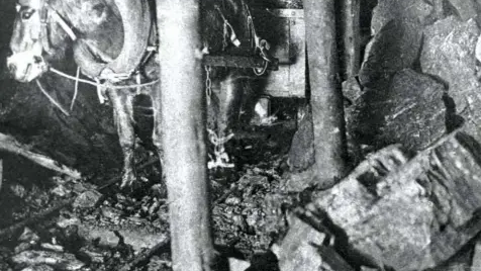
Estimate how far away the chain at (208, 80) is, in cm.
530.7
